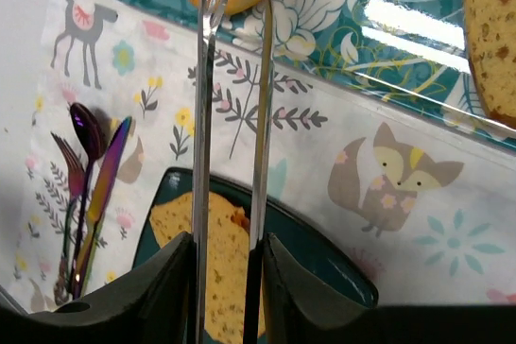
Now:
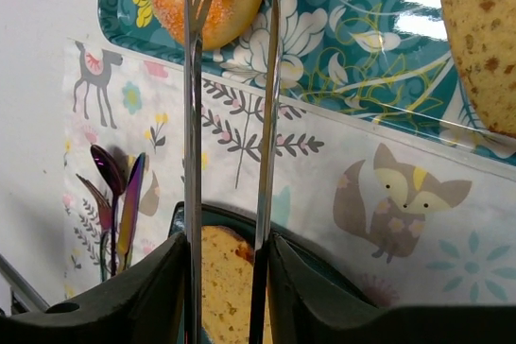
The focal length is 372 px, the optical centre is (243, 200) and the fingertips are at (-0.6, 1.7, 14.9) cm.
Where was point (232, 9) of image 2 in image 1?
out of view
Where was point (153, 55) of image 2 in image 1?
[156, 14]
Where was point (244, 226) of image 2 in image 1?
[236, 194]
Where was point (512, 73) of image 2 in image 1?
out of view
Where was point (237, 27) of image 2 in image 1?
out of view
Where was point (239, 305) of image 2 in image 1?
[227, 273]
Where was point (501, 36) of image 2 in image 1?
[514, 27]
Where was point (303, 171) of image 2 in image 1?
[303, 145]
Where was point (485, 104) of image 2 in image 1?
[492, 88]
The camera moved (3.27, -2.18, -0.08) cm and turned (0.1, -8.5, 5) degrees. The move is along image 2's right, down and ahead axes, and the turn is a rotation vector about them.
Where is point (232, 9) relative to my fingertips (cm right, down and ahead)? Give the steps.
Match in image 1: out of view, so can't triangulate
Estimated depth ≈ 20.4 cm
Right of the camera = (x - centre x) · depth / focal length = (232 - 243) · 20.4 / 372 = -0.6 cm
Down from the camera = (y - centre y) · depth / focal length = (9 - 200) · 20.4 / 372 = -10.5 cm
Offset = (right, down, depth) - fingertips = (-0.6, -10.5, 20.4) - (-0.6, 1.7, 14.9) = (0.0, -12.2, 5.5) cm
Between the fingers? no
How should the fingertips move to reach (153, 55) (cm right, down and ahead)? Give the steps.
Match in image 1: (156, 14)
Lens distortion: small
With the camera's turn undone = (156, 14) rotated by (-0.1, 8.5, -5) degrees = (197, 25)
Shift in x = 197 - 153 = 44 px
Pixels from centre = 197 - 243 = -46 px
Depth = (focal length · move right - pixels from centre · move ahead) / shift = (372 · 3.27 - (-46) · (-0.08)) / 44 = (1216.44 - 3.68) / 44 = 1212.76 / 44 = 27.6 cm
Right of the camera = (x - centre x) · depth / focal length = (153 - 243) · 27.6 / 372 = -6.7 cm
Down from the camera = (y - centre y) · depth / focal length = (55 - 200) · 27.6 / 372 = -10.8 cm
Offset = (right, down, depth) - fingertips = (-6.7, -10.8, 27.6) - (-0.6, 1.7, 14.9) = (-6.1, -12.5, 12.7) cm
Between the fingers? no
